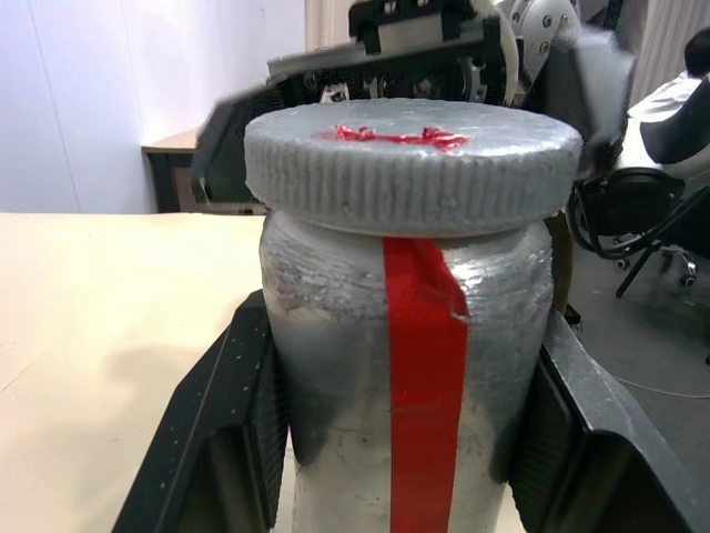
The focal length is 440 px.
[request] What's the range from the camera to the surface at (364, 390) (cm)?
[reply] 6.1 cm.
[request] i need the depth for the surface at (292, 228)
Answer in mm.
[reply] Somewhere near 61 mm.
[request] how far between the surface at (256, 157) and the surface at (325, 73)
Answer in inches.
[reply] 3.3 in
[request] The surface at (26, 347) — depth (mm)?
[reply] Maybe 331 mm.
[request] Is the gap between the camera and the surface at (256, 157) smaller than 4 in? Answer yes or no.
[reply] Yes.
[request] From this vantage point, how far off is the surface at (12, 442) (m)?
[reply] The camera is 0.247 m from the surface at (12, 442).
